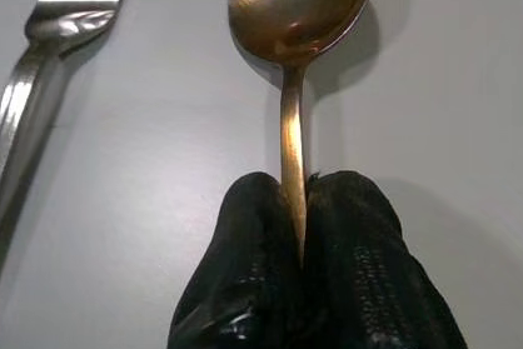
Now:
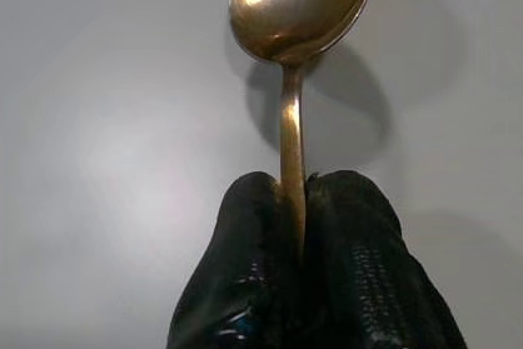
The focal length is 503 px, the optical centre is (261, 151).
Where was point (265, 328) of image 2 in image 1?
on the gripper
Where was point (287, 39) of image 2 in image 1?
moved
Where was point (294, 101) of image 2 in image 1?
moved
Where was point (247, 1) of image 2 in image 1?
moved
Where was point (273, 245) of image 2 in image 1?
on the gripper
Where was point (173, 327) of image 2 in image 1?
on the gripper
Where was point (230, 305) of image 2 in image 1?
on the gripper
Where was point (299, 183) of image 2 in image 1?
on the gripper
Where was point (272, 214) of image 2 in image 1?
on the gripper
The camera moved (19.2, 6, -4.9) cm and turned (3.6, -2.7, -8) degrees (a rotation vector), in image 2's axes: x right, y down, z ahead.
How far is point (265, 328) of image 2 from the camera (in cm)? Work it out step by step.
Match in image 1: it moves with the camera, so can't triangulate
Estimated depth ≈ 6.2 cm
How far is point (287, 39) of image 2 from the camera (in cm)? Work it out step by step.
Match in image 1: it moved, so can't triangulate
Estimated depth ≈ 11.9 cm
